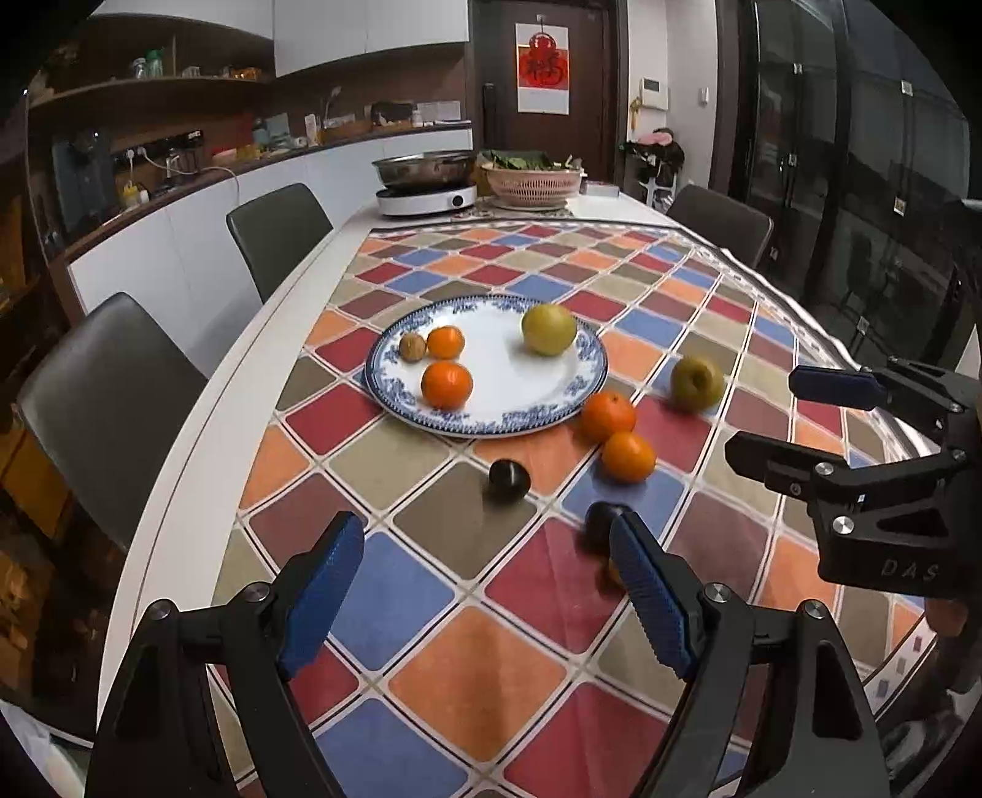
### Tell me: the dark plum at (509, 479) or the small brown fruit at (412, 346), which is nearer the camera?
the dark plum

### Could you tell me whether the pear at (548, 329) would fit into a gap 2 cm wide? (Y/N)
N

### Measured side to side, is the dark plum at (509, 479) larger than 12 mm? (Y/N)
Y

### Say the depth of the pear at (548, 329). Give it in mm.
319 mm

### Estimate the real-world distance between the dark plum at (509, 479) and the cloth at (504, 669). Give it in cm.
11.1 cm

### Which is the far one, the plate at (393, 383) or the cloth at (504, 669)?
the plate

